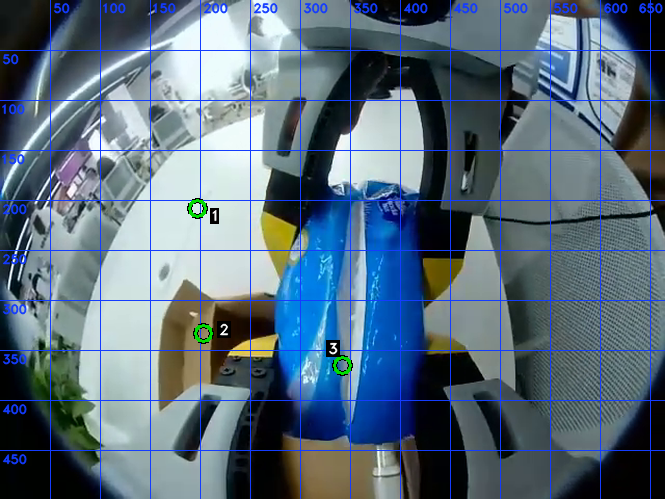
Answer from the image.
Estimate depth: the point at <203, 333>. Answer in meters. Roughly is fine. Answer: The camera sees the point at <203, 333> at a depth of 0.19 metres.
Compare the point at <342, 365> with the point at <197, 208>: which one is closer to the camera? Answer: When the point at <342, 365> and the point at <197, 208> are compared by distance to the camera, the closer is the point at <342, 365>.
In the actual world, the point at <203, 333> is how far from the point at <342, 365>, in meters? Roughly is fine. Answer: Taking depth into account, the point at <203, 333> and the point at <342, 365> are 0.20 metres apart.
